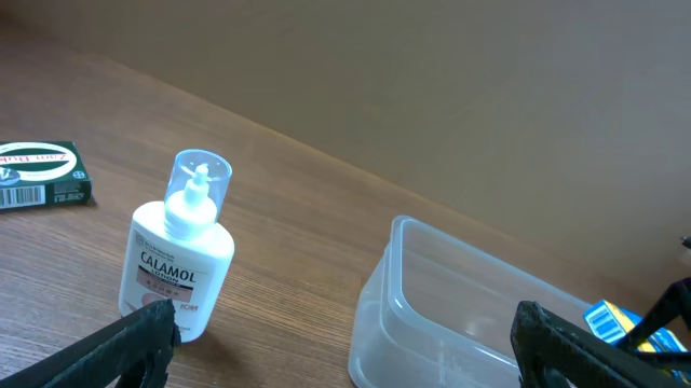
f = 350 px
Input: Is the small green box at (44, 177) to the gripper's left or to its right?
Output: left
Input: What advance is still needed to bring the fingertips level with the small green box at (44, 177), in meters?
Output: 0.182
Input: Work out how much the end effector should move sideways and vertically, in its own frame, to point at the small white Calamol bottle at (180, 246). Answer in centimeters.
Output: left 9.1 and down 3.9
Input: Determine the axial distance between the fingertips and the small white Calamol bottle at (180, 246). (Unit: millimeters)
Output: 90
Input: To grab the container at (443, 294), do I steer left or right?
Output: right
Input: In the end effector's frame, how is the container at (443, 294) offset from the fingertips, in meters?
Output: right 0.101, down 0.184 and forward 0.213
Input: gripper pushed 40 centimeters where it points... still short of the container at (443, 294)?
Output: nope
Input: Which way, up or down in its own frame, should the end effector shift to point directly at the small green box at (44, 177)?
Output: down
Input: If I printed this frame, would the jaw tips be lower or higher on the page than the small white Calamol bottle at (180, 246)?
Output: lower
